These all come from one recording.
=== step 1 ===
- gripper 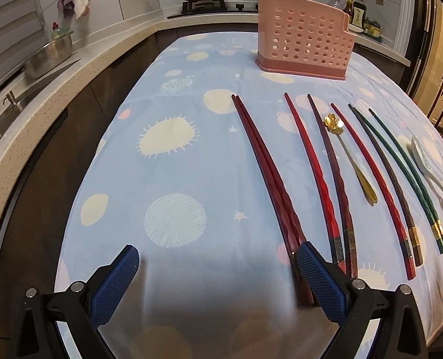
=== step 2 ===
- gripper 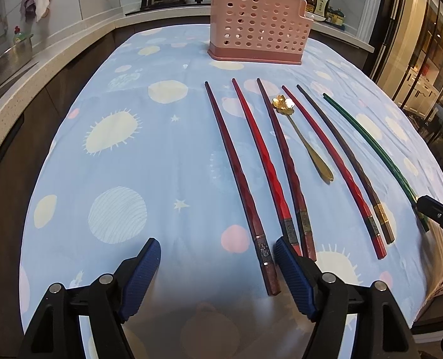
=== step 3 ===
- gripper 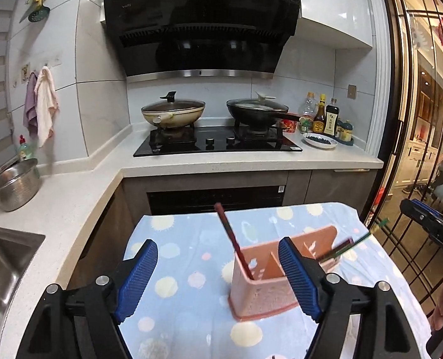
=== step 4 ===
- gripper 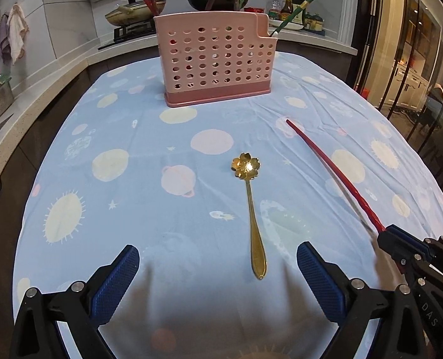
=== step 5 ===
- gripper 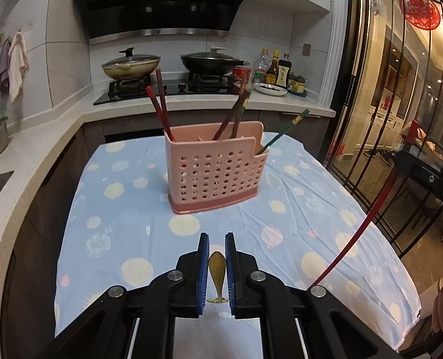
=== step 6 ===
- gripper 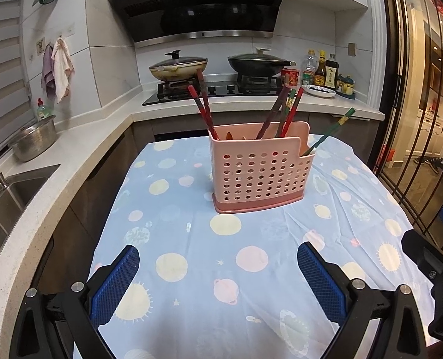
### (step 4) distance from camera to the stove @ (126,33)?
68.8 centimeters.

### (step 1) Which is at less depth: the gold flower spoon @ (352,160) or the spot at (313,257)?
The spot at (313,257).

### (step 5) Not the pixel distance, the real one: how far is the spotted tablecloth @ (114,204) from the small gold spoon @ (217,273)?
31.5 centimeters.

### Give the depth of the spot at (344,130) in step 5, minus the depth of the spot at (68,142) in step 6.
42.5 centimeters.

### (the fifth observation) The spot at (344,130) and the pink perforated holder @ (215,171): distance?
106.4 centimeters.

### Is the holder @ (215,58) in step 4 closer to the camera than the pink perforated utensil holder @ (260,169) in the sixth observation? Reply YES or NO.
YES.

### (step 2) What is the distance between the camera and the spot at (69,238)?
11.1 centimeters.

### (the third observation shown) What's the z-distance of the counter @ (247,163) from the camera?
73.8 centimeters.

